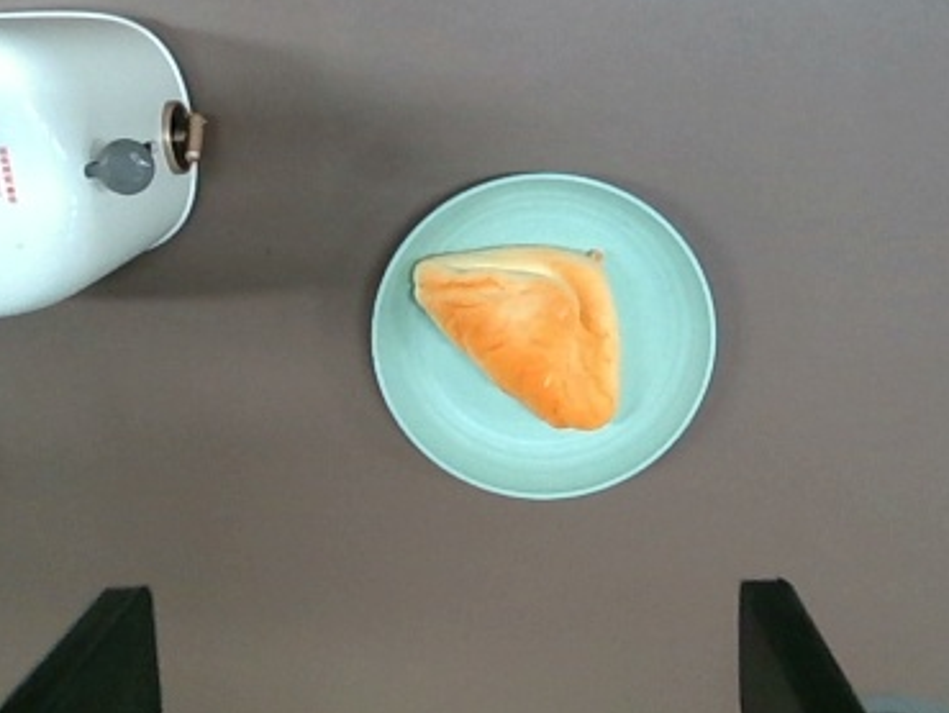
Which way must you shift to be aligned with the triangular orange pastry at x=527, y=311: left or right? Right
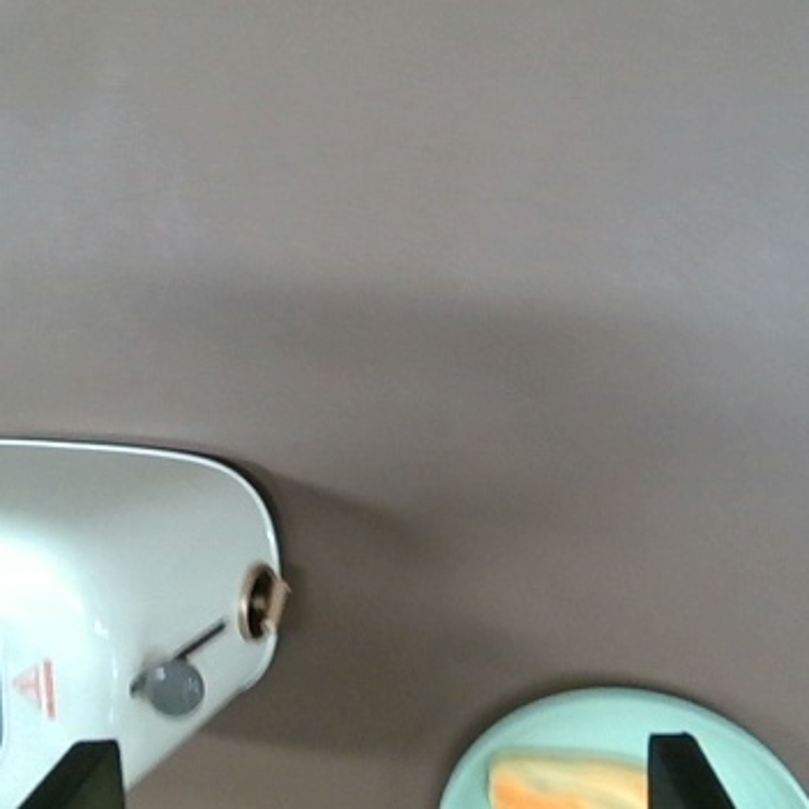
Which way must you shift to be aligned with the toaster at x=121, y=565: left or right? Left
